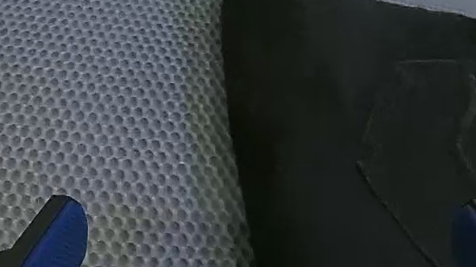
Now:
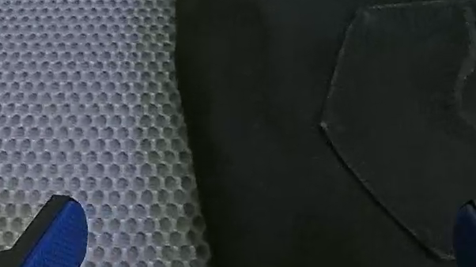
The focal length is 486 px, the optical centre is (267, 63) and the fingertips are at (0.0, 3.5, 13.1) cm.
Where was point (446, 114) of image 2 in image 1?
[451, 158]
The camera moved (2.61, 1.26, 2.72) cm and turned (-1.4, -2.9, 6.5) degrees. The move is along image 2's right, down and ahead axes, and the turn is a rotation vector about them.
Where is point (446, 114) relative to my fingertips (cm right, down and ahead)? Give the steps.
In image 1: (451, 158)
Lens distortion: too large to triangulate
Estimated depth: about 18.1 cm
Right of the camera: about 7.0 cm
Down from the camera: about 2.0 cm
Offset = (right, down, depth) - fingertips = (7.0, 2.0, 18.1) - (0.0, 3.5, 13.1) = (7.0, -1.5, 5.0) cm
Between the fingers? no
